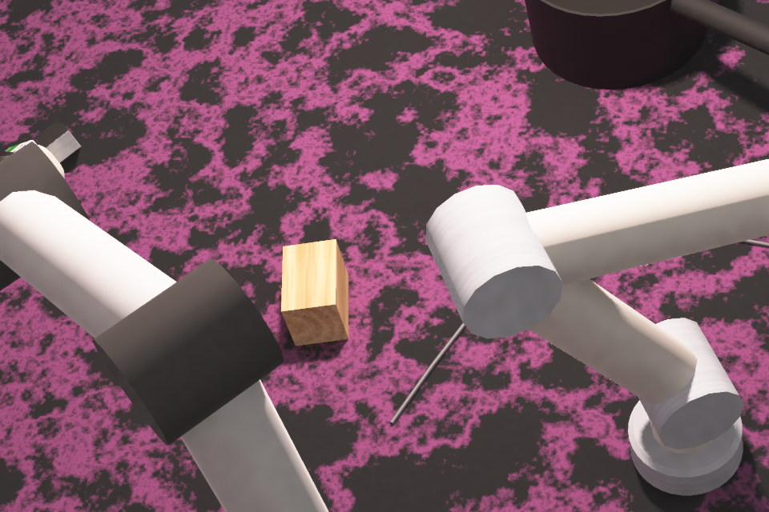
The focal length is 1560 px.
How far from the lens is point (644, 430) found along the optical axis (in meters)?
1.167

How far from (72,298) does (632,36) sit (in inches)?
27.54

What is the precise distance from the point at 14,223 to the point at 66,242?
5.7 cm

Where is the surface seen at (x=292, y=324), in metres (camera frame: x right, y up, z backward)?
(-0.076, -0.057, -1.298)

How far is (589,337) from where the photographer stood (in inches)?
39.31

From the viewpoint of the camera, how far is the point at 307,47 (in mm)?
1545

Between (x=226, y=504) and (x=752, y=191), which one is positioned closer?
(x=226, y=504)

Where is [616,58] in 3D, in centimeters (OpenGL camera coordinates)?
(20.7, 17.6, -139.9)

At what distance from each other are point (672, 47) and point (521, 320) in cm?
54.2

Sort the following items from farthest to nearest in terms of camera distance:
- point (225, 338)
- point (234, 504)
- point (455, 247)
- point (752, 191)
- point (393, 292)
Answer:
point (393, 292)
point (752, 191)
point (455, 247)
point (234, 504)
point (225, 338)

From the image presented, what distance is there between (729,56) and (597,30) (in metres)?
0.141

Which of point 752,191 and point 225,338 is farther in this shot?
point 752,191

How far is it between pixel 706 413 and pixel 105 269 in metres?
0.470

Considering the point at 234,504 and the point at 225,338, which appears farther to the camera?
the point at 234,504

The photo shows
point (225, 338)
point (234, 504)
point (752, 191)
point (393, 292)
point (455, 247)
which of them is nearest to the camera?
point (225, 338)

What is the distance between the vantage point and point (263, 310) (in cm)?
135.3

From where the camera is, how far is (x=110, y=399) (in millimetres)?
1325

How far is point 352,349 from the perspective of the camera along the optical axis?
1309 millimetres

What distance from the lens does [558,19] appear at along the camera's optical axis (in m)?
1.385

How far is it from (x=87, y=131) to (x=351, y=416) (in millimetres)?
451

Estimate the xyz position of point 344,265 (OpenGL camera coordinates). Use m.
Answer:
(-0.034, -0.008, -1.347)

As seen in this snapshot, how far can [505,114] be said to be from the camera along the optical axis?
1439 mm

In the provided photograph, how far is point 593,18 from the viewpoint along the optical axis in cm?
136.2
